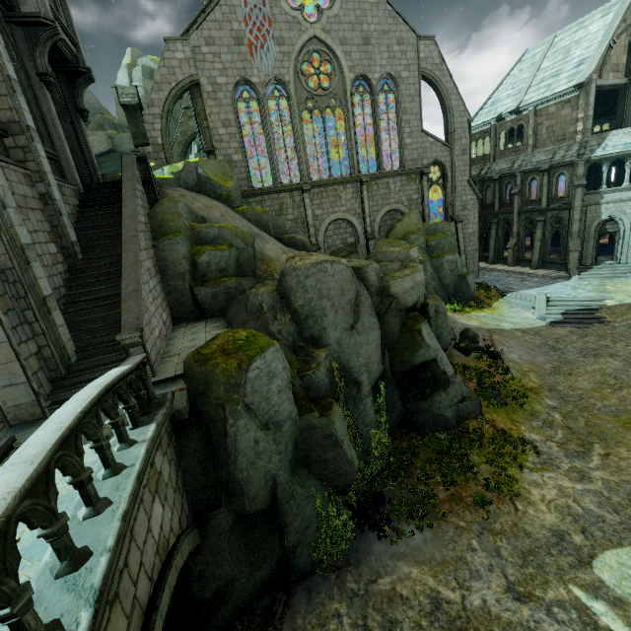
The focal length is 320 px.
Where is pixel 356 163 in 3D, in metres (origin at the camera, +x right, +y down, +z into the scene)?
(3.25, -12.09, 25.03)

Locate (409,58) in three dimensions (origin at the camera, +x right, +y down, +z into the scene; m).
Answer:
(7.28, -19.87, 24.41)

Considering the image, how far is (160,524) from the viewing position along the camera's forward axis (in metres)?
5.02

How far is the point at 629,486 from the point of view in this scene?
10164 millimetres

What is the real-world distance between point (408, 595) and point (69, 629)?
8.64 meters

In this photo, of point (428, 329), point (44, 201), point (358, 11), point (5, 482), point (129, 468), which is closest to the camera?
point (5, 482)

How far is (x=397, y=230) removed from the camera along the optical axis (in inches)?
1013

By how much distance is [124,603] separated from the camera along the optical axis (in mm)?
3424

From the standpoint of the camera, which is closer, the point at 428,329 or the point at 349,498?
the point at 349,498

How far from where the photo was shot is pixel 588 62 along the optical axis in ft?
81.0

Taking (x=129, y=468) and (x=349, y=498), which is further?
(x=349, y=498)

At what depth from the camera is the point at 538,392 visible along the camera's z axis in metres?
15.4

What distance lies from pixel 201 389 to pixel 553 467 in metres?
12.2

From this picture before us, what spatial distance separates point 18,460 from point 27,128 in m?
11.3

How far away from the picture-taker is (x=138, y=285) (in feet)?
30.1

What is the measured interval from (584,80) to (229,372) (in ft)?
111

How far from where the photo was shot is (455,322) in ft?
65.3

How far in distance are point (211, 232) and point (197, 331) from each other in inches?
205

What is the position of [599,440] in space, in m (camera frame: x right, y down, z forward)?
(10.96, 4.81, 12.16)

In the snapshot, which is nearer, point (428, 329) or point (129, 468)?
point (129, 468)

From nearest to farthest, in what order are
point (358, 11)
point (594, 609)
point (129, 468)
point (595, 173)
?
point (129, 468)
point (594, 609)
point (358, 11)
point (595, 173)

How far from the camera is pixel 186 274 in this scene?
1341cm

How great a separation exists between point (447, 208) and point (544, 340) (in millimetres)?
14490
